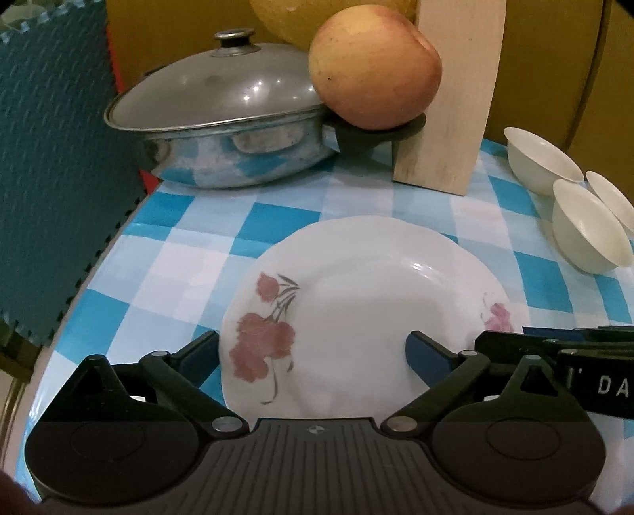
For this photo, is the checked cloth at pixel (277, 218) or the spot at (298, 424) closer to the camera?
Answer: The spot at (298, 424).
In this photo, does the spot at (283, 245) lie less than 9 cm from the point the shot was taken from? Write 1 for yes and 0 for no.
Answer: 0
Tell me the distance from the viewpoint to the spot at (282, 304).
Answer: 16.0 cm.
Who is nearer to the camera, the spot at (193, 172) or the spot at (259, 397)?
Answer: The spot at (259, 397).
Give the depth of the spot at (192, 298) relative to the camera.
Answer: 17.9 cm.
how far apart the checked cloth at pixel (277, 218) and the spot at (259, 397)
Answer: 13.6 cm.
